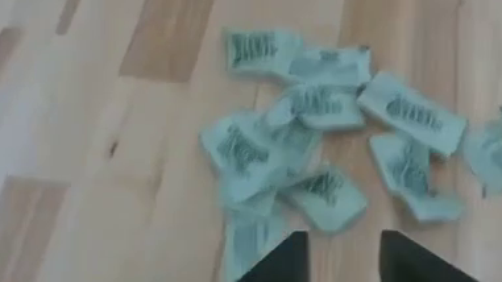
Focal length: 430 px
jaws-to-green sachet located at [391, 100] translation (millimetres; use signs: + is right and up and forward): (41, 7, 157)
